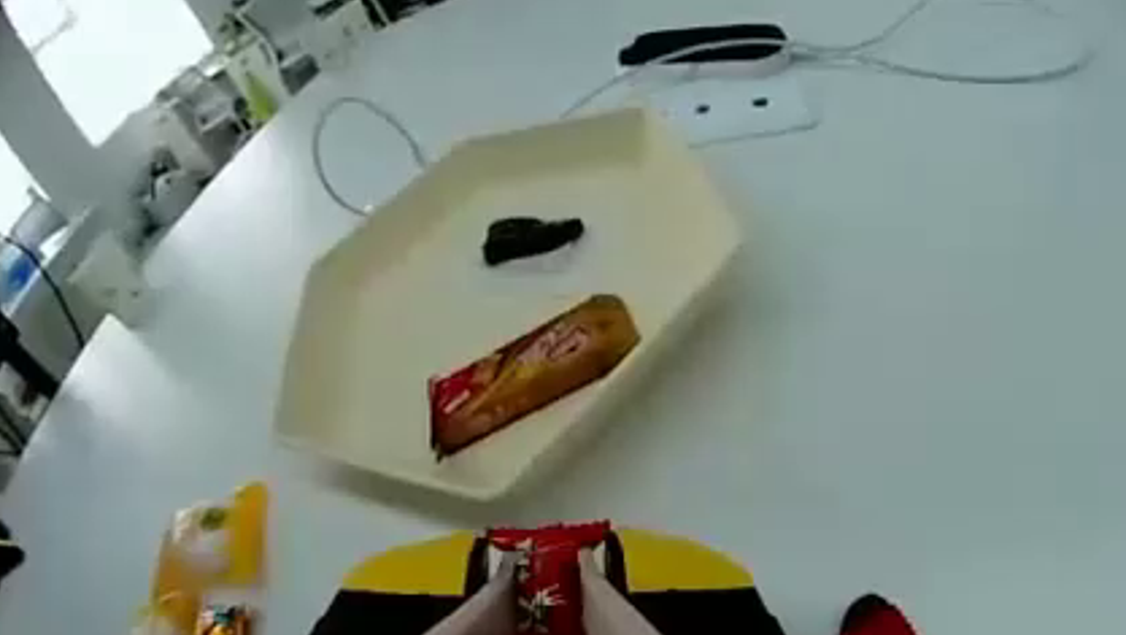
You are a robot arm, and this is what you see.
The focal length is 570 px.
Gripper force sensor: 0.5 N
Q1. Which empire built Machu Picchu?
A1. The Inca Empire

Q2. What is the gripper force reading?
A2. The gripper force reading is 0.5 N.

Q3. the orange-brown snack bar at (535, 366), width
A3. 27 mm

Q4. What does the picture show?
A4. A gripper holds a red packet over a white table, near a cream tray with a wrapped snack and a small dark item in it.

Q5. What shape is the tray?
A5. The tray is a polygon with straight sides and angled corners.

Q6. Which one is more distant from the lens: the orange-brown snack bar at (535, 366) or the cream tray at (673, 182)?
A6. The cream tray

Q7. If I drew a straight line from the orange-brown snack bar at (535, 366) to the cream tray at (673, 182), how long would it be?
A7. 97 mm

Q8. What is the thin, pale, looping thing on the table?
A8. Cable

